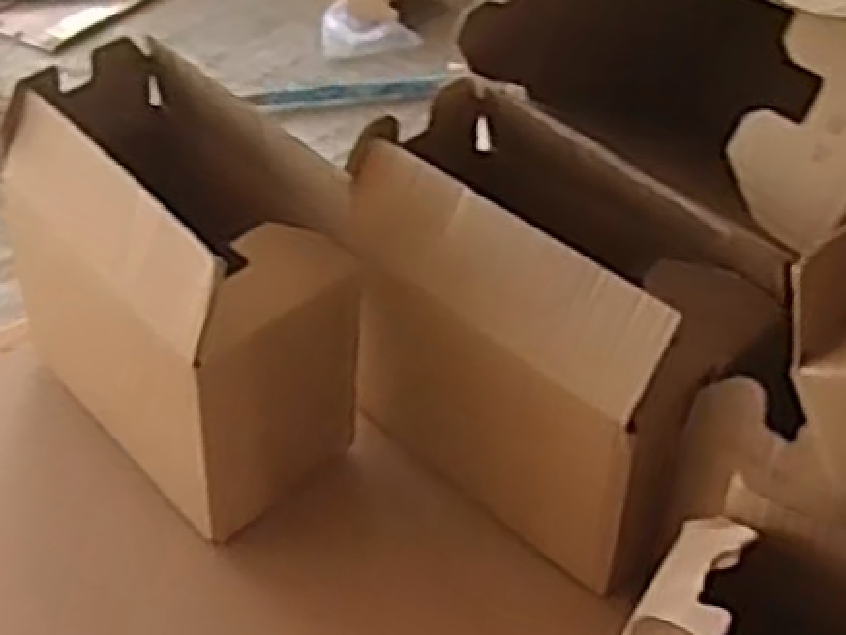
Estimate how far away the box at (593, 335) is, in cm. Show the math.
Opposite edges: (383, 116), (769, 361)
Physical size ≈ 28.1 cm
Size in the image = √((769 - 383)² + (361 - 116)²) = 457 px
Focal length ≈ 1190 px
Distance from the camera = focal length · physical size / size in the image = 1190 · 28.1 / 457 = 73.2 cm
